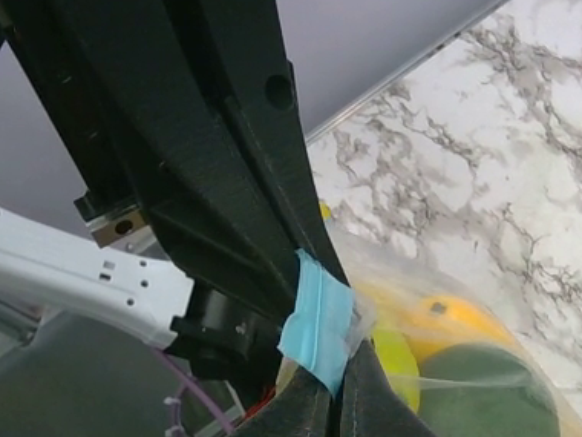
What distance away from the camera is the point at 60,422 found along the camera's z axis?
2.296 ft

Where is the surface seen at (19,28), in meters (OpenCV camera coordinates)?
(-0.061, -0.043, 0.150)

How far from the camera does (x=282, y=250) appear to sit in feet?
0.540

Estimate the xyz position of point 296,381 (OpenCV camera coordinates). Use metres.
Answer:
(0.001, 0.030, 0.111)

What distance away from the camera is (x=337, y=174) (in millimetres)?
721

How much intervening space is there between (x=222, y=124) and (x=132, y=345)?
60.0cm

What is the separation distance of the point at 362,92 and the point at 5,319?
1.763 ft

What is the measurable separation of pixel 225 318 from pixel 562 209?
0.335m

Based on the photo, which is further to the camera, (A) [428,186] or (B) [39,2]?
(A) [428,186]

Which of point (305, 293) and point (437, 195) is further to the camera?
point (437, 195)

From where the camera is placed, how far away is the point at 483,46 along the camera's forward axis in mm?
730

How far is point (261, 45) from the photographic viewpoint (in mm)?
161

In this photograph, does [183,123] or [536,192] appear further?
[536,192]

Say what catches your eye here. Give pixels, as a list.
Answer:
- zipper (322,315)

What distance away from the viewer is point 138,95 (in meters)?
0.151

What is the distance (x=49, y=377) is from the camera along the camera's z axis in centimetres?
74.7

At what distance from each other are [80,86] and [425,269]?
1.552ft

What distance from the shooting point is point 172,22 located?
0.522ft
